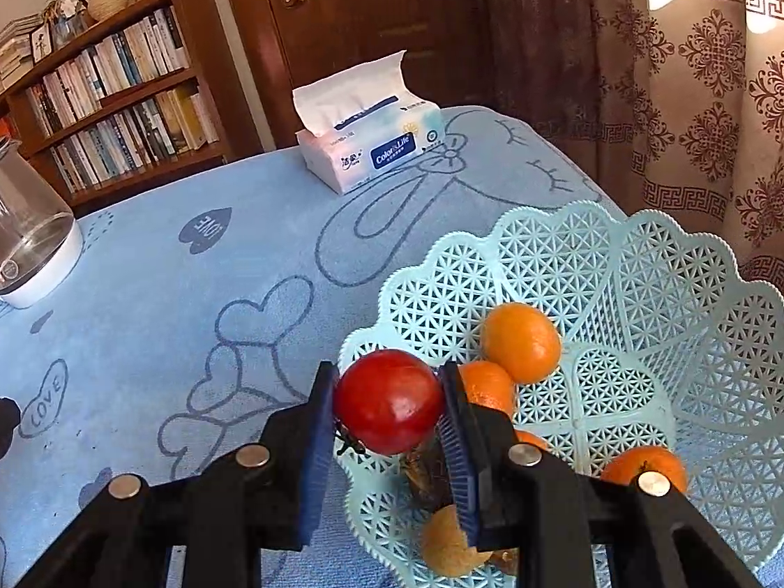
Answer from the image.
Q1. What does the shiny red fruit at (x=388, y=401) measure across? Answer in mm. No need to be exact. Digits only.
A1. 28

Q2. Given the blue towel-type cloth at (x=194, y=314) and the yellowish-brown fruit at (x=449, y=544), return the one farther from the camera.
A2. blue towel-type cloth

Q3. what is distance of the shiny red fruit at (x=388, y=401) to the camera
Answer in mm. No need to be exact. Digits only.
A3. 104

